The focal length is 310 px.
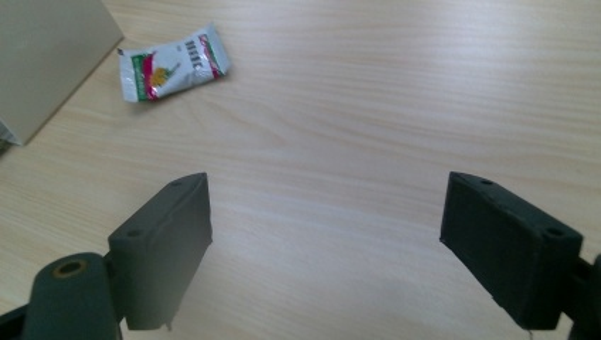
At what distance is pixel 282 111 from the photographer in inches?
8.30

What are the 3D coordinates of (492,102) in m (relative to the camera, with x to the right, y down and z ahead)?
(0.123, -0.043, 0.196)

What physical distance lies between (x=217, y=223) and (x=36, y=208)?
120mm

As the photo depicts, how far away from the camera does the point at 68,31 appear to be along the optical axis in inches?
9.12

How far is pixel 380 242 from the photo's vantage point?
0.16m

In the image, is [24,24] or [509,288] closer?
[509,288]

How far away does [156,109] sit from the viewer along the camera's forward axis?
0.733ft

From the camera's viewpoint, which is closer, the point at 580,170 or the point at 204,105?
the point at 580,170

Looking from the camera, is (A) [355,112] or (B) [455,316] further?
(A) [355,112]

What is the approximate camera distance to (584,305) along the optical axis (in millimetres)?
63

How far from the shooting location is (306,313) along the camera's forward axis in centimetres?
14.7

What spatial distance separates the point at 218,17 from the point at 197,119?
12.1 centimetres

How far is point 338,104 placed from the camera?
209 mm

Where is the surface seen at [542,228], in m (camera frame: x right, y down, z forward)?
(0.052, 0.013, 0.066)

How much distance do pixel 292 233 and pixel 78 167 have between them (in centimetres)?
15.2

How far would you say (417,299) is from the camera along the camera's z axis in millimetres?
146

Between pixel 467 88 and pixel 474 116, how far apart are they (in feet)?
0.08

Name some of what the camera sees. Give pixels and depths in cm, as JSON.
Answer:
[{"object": "sachet", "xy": [170, 64], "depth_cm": 23.8}]
